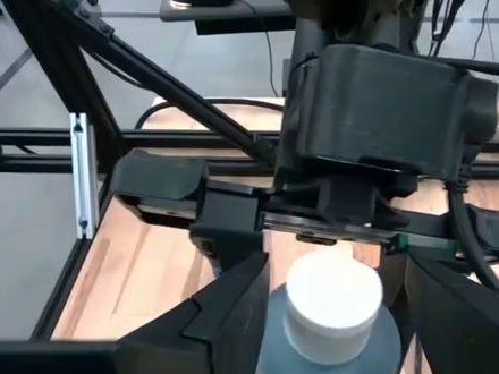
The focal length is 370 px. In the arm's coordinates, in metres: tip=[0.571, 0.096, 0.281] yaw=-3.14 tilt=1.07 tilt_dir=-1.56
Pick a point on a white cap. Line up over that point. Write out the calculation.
White cap: at (331, 300)
Going straight down, the gripper lands at: (340, 268)
Error right in the picture ≈ -0.003 m
Error up in the picture ≈ -0.011 m
Picture right, in the arm's axes = (cos(yaw), sin(yaw)) = (cos(-3.14), sin(-3.14)) = (-1.000, -0.002)
Picture up, in the arm's axes = (-sin(yaw), cos(yaw)) = (0.002, -1.000)
Move = error right * picture right + error up * picture up = -0.003 * (-1.000, -0.002) + (-0.011) * (0.002, -1.000) = (0.003, 0.011) m
Target = tip + move = (0.571, 0.096) + (0.003, 0.011) = (0.574, 0.107) m
Length of the move = sqrt(0.003^2 + 0.011^2) = 0.011 m
Lined up before moving (within 0.02 m)? 0.011 < 0.02, so yes
